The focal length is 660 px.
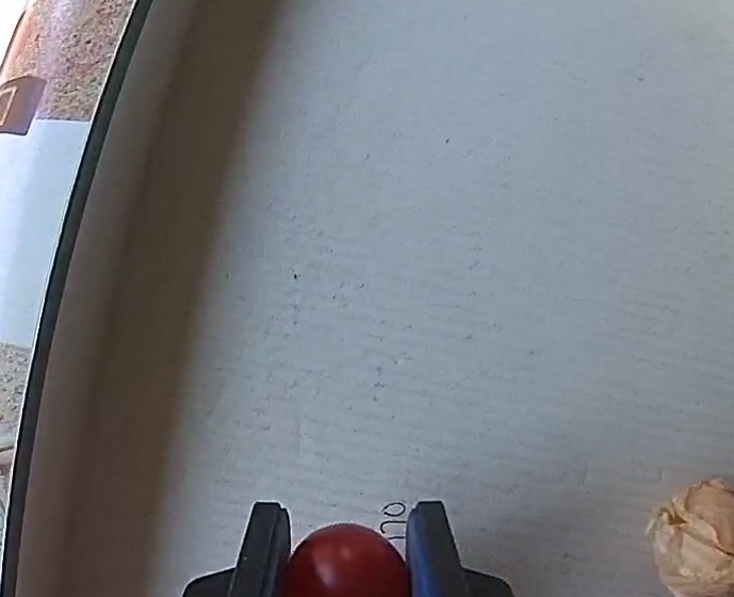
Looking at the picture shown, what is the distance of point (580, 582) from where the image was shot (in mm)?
151

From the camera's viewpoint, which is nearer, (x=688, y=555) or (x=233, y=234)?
(x=688, y=555)

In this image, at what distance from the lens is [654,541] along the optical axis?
0.142 meters

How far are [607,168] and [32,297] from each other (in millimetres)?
162

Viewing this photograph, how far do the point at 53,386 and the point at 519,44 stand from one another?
0.507 feet

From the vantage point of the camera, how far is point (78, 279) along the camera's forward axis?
0.138 meters

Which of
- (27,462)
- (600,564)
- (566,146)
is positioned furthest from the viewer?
(566,146)

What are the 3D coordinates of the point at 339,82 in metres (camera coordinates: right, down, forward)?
(-0.007, -0.060, 0.175)

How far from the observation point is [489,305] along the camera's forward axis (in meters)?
0.164

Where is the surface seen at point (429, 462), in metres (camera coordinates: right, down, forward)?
(0.016, 0.040, 0.156)

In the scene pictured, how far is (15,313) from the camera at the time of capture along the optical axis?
161 millimetres

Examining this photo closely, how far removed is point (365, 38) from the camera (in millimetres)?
178

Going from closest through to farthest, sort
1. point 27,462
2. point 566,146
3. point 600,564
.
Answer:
point 27,462
point 600,564
point 566,146

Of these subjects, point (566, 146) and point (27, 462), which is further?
point (566, 146)

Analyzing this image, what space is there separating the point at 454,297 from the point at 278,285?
44 millimetres

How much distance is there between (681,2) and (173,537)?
8.83 inches

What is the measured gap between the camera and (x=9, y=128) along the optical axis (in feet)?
0.567

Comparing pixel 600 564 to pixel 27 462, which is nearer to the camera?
pixel 27 462

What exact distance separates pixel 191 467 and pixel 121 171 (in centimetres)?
7.6

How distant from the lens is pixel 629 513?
15.5 centimetres

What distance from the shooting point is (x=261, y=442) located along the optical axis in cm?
15.6

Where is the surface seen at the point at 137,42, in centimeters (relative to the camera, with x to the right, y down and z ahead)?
(-5.5, -6.4, 14.5)

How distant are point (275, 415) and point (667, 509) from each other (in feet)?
0.327
